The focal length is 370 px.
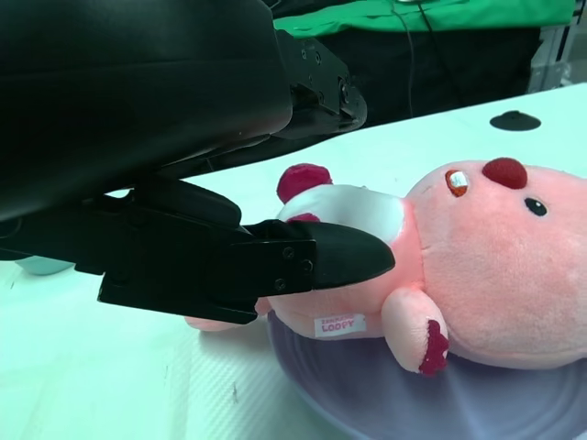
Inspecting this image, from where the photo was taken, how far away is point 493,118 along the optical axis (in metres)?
0.50

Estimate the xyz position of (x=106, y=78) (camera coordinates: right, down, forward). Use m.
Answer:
(-0.029, -0.022, 0.055)

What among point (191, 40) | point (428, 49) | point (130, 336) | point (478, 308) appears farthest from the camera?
point (428, 49)

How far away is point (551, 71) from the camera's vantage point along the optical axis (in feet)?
2.54

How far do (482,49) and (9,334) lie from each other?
876mm

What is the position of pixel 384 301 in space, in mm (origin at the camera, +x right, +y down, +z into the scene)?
(36, 34, 151)

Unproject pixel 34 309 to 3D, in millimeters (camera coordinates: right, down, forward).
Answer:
(-225, 76, 307)

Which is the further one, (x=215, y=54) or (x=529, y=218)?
(x=529, y=218)

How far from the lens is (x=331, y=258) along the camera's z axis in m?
0.12

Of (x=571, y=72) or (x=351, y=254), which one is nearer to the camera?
(x=351, y=254)

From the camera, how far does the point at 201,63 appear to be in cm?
6.5

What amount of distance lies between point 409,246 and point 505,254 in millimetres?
37

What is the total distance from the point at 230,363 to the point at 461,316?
0.16 m

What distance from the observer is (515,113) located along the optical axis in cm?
50.5

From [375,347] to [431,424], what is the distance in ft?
0.16

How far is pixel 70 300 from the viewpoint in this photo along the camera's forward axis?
1.020ft

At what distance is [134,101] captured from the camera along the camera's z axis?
58 mm

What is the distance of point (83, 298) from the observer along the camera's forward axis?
1.020ft

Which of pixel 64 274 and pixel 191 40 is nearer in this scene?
pixel 191 40

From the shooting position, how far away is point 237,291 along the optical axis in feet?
0.33

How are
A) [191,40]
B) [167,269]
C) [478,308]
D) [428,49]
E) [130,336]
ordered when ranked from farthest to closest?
1. [428,49]
2. [130,336]
3. [478,308]
4. [167,269]
5. [191,40]

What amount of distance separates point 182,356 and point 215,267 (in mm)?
184

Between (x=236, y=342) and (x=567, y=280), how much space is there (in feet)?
0.65
